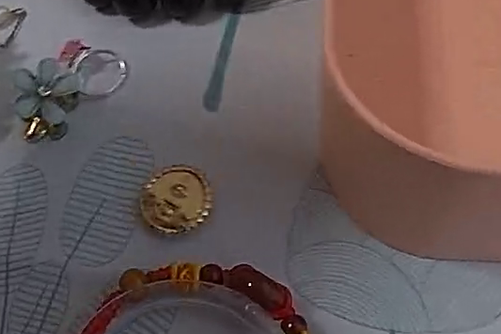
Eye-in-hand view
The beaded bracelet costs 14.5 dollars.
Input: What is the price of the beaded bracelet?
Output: The beaded bracelet costs 14.5 dollars.
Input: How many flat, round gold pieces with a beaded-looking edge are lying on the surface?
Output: There is one.
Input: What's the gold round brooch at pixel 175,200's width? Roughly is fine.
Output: 2 centimetres
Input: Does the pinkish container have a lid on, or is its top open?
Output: Its top is open.
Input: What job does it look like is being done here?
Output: It looks like small pieces of jewelry are being picked up or sorted, perhaps into the container.
